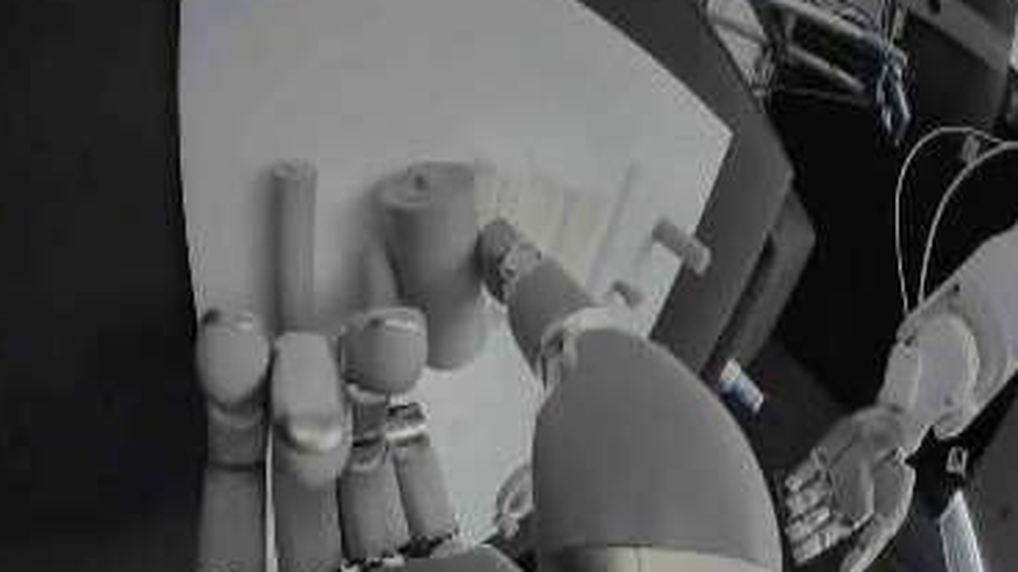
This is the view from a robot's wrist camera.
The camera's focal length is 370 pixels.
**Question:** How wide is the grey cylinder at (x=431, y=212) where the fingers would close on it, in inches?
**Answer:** Measured across, the grey cylinder at (x=431, y=212) comes to 1.1 in.

